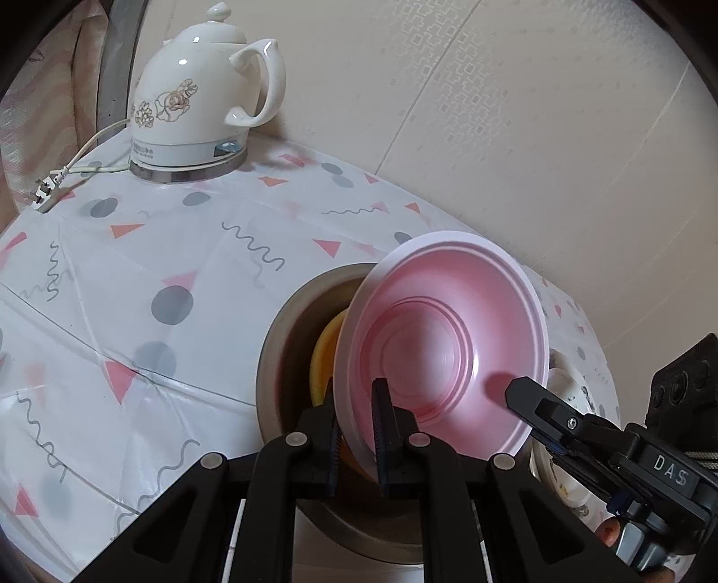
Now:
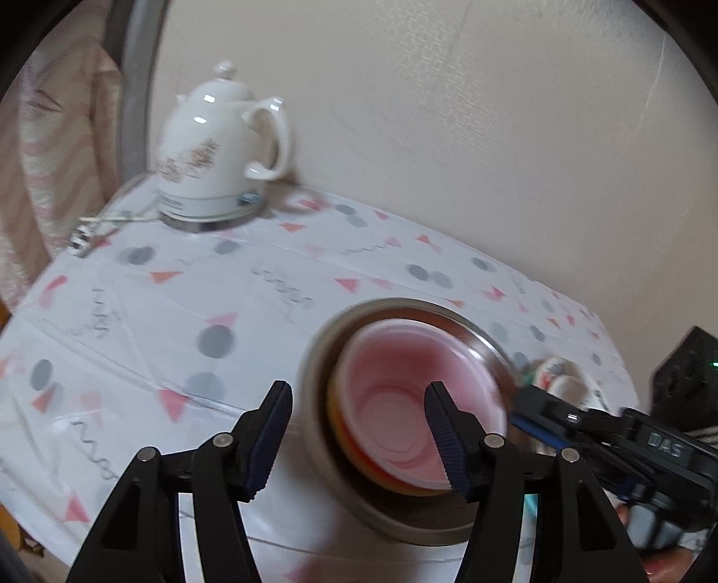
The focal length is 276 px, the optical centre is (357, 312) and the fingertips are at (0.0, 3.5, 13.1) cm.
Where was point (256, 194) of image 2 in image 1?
[234, 143]
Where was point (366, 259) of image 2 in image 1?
[350, 221]
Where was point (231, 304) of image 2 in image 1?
[193, 262]
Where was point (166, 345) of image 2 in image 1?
[117, 309]
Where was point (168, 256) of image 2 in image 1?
[132, 208]
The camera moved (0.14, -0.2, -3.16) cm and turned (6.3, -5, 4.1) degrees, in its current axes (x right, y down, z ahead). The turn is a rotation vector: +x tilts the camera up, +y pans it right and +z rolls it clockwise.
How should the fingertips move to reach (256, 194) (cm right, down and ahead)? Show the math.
In image 1: (234, 143)
Lens distortion: too large to triangulate
Depth by eye ~ 29.0 cm
Right of the camera ~ -12.0 cm
Down from the camera ~ -13.9 cm
From the fingertips = (right, down, depth) - fingertips = (-12.0, -13.9, 29.0) - (0.0, 3.5, 13.1) = (-12.0, -17.4, 15.9) cm
If I closed now, would that point be between the fingertips? no
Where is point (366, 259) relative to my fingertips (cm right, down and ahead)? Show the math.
In image 1: (350, 221)
Lens distortion: small
Corrected for the turn = (350, 221) rotated by (-6.3, 5, -4.1) degrees = (369, 253)
Disparity in y = 253 - 259 = -6 px, too small to triangulate
Depth by eye ~ 31.8 cm
Right of the camera = (x - centre x) * depth / focal length = (366 - 357) * 31.8 / 276 = 1.0 cm
Down from the camera = (y - centre y) * depth / focal length = (259 - 312) * 31.8 / 276 = -6.1 cm
From the fingertips = (right, down, depth) - fingertips = (1.0, -6.1, 31.8) - (0.0, 3.5, 13.1) = (1.0, -9.6, 18.7) cm
If I closed now, would that point be between the fingertips? no
